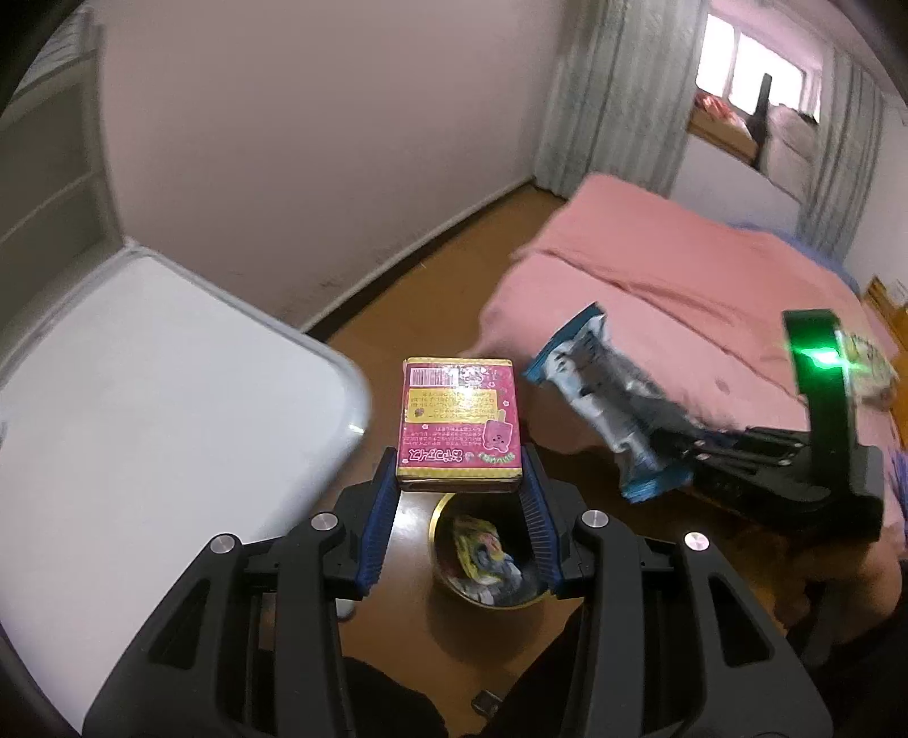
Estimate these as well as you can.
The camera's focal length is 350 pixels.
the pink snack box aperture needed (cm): 4.2
